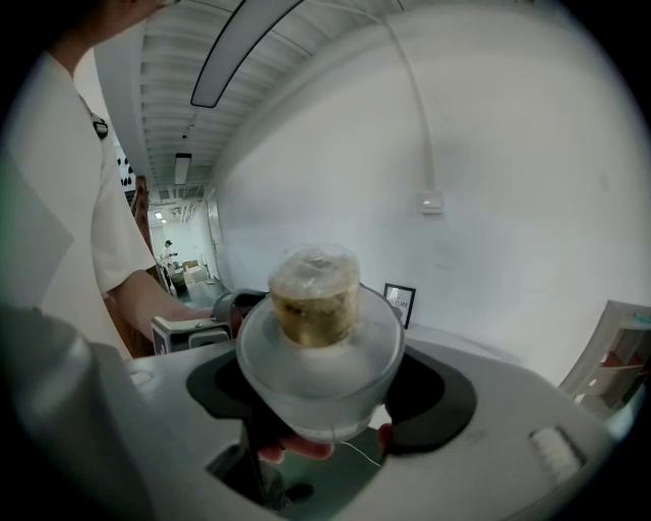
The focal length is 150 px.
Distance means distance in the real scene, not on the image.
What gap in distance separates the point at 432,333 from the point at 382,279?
35.8 centimetres

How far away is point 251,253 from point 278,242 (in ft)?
2.015

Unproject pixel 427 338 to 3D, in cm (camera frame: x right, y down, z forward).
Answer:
(45.7, 35.0, 57.3)

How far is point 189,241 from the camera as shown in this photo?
390.5 centimetres

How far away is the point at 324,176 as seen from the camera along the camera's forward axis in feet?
2.736

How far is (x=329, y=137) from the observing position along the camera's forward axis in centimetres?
74.6

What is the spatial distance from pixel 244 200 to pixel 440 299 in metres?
1.914

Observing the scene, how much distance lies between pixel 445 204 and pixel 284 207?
1.025 metres

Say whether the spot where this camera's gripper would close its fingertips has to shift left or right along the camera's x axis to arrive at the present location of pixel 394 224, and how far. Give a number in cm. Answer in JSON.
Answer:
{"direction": "right", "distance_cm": 31.9}

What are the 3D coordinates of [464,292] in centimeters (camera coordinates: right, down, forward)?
(58.6, 13.7, 51.5)

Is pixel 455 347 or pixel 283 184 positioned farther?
pixel 283 184

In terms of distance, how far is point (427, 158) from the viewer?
492 millimetres

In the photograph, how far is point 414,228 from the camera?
23.85 inches

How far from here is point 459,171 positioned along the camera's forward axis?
16.99 inches

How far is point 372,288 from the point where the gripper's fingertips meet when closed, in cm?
75.2

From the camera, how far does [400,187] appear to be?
0.600m

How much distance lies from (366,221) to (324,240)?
11.79 inches

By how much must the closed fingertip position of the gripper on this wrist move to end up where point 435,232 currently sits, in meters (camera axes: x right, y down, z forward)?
(0.461, -0.167, 0.445)

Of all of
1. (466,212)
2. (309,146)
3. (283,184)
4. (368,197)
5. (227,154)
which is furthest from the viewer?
(227,154)

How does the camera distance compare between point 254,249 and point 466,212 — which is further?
point 254,249

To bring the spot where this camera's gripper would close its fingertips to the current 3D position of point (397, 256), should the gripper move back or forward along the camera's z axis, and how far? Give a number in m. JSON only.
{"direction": "forward", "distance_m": 0.578}

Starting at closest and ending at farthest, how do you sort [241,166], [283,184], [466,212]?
[466,212]
[283,184]
[241,166]

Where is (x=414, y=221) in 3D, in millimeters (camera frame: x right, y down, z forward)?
(381, -167, 599)

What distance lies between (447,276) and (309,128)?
3.697 feet

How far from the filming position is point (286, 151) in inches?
38.59

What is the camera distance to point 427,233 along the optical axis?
57.4 centimetres

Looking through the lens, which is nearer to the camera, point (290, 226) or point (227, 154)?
point (290, 226)
